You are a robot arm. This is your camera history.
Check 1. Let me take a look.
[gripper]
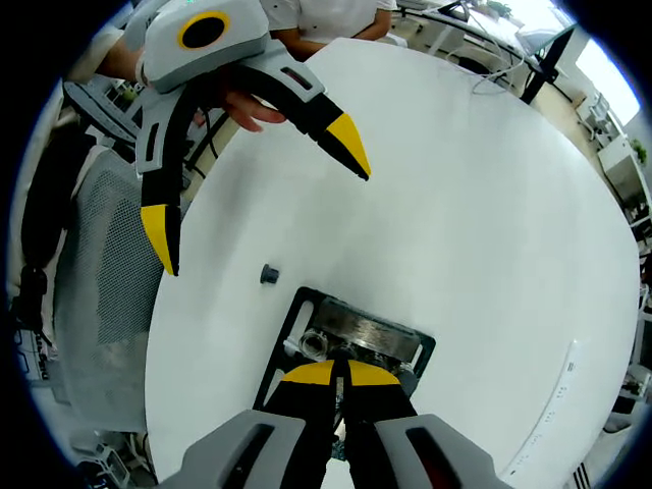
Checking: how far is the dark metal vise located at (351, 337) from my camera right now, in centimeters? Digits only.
14.4
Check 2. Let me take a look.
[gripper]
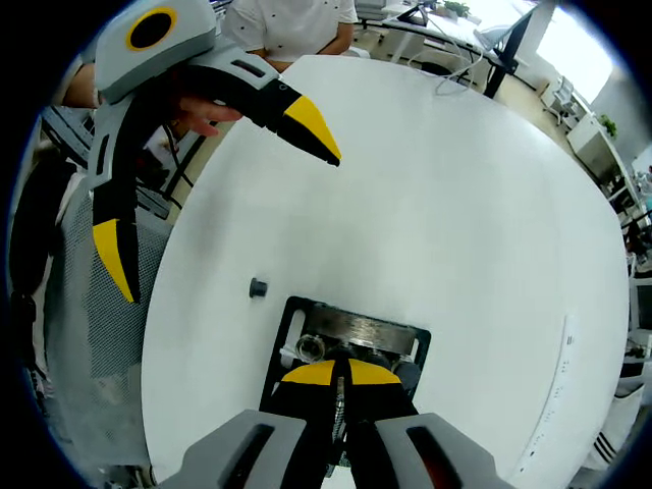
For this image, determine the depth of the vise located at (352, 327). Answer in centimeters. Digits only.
14.5
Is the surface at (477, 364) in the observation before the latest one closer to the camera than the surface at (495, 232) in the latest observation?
yes
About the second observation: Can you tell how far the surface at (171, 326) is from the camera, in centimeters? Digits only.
18.9
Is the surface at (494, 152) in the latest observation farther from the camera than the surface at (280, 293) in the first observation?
yes
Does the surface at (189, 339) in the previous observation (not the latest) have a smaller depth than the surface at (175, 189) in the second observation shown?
yes
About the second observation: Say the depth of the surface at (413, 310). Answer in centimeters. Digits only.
19.1
